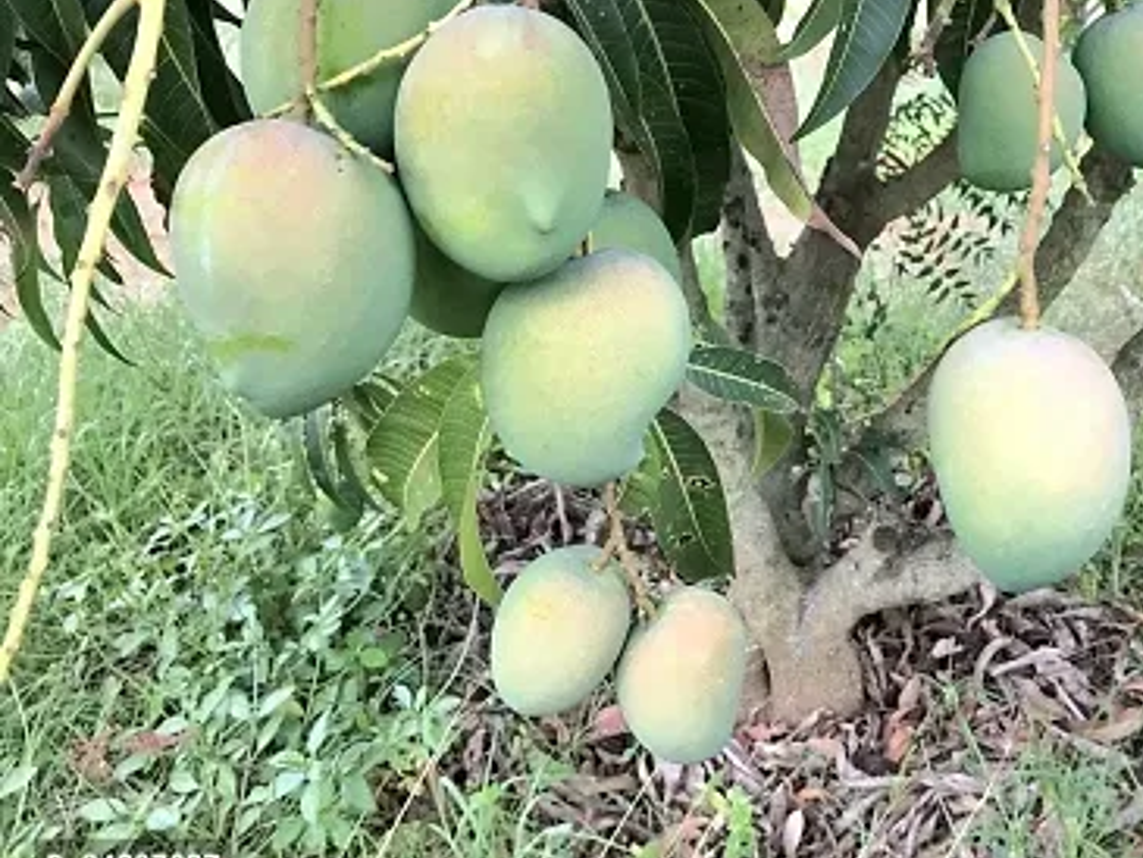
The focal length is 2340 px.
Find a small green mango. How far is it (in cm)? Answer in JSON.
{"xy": [289, 261], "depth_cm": 87.6}
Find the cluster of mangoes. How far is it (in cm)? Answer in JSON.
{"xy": [465, 273], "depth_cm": 97.8}
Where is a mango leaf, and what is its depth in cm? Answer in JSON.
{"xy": [621, 64], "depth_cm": 112.1}
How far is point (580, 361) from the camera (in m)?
0.934
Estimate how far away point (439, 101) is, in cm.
88.9
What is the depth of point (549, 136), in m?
0.910
